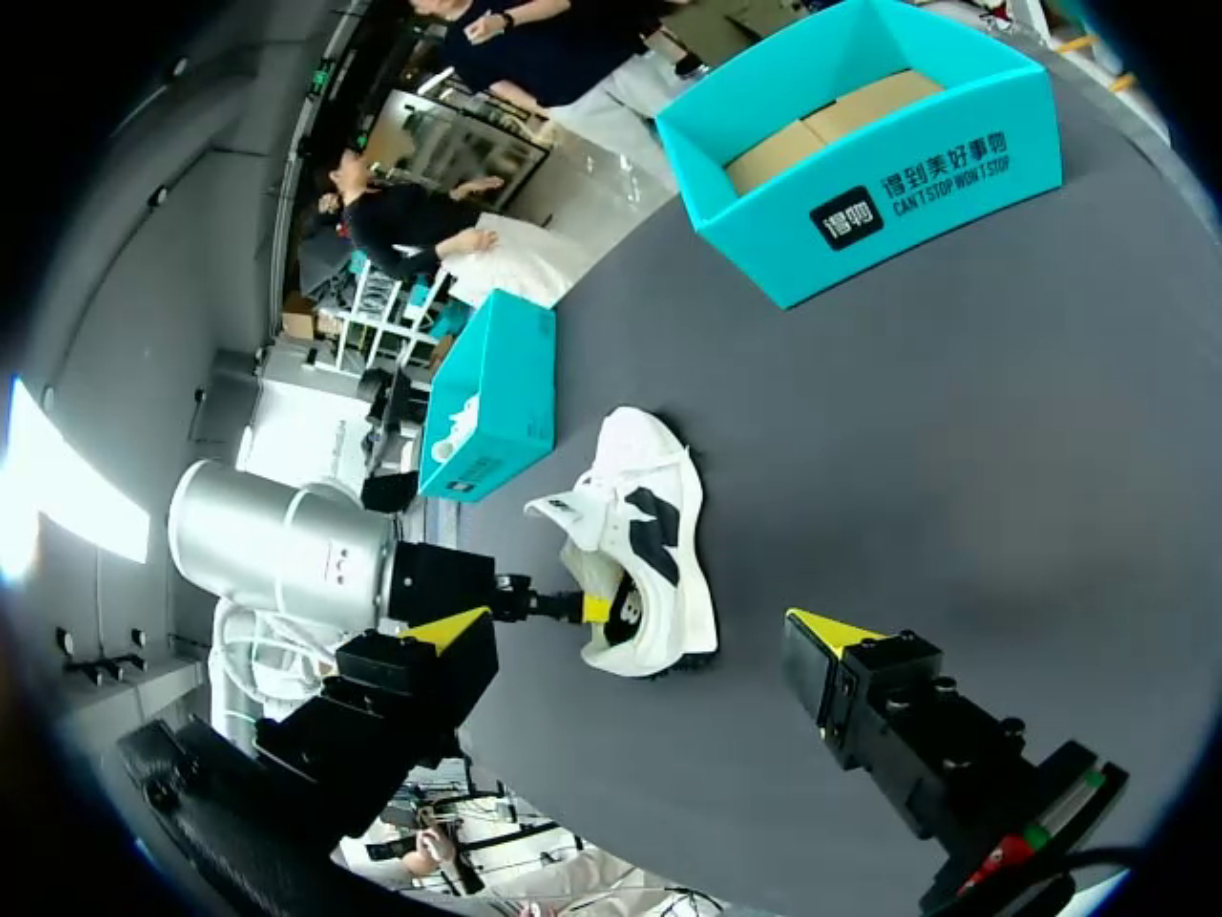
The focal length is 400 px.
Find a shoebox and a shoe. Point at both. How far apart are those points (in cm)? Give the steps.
Shoebox: pixel (503, 362), depth: about 61.7 cm
Shoe: pixel (631, 514), depth: about 37.0 cm
Offset across the image: about 30.9 cm
Depth offset = 61.7 - 37.0 = 24.7 cm
Distance = sqrt(offset across the image^2 + depth offset^2) = sqrt(30.9^2 + 24.7^2) = 39.6 cm
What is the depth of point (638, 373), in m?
0.518
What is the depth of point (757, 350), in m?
0.386
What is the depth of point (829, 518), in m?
0.306
